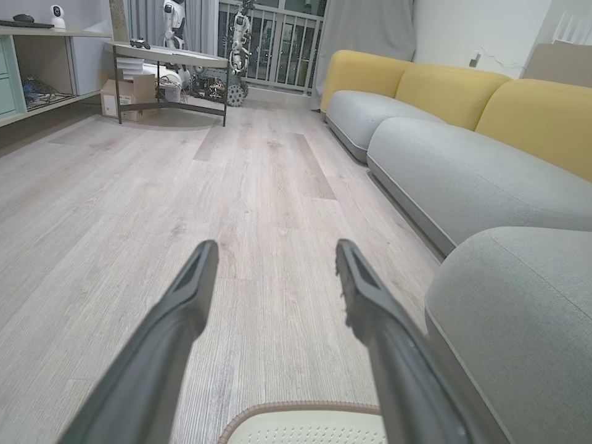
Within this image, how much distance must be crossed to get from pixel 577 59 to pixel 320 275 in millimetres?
1757

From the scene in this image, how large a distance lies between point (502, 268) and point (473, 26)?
255.0 cm

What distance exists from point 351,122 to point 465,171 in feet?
3.908

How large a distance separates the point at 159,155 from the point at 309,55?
105.93 inches

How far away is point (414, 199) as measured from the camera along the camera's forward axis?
4.144ft

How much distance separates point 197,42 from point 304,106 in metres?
1.346

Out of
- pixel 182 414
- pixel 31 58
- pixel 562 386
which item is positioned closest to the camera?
pixel 562 386

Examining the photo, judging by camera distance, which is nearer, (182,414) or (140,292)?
(182,414)

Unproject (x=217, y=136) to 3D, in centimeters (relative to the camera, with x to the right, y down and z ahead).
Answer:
(-52.4, -57.0, 197.7)

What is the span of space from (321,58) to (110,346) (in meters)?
3.460

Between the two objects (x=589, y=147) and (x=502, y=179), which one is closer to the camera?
(x=502, y=179)

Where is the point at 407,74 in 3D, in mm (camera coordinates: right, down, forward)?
(963, -1283, 2594)

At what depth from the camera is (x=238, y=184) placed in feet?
4.558

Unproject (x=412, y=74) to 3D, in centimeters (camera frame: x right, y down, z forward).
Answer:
(96.9, -122.5, 248.8)

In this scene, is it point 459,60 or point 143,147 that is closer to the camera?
point 143,147

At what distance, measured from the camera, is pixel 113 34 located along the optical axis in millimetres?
2203

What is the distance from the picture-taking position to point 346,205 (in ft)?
4.538

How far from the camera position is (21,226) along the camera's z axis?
87.2 centimetres

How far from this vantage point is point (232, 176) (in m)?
1.453

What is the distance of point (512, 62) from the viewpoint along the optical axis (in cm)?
188.7

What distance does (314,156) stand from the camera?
6.348 feet

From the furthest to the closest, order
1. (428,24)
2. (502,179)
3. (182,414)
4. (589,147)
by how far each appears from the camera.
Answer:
(428,24) > (589,147) > (502,179) > (182,414)

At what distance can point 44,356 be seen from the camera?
56.1cm
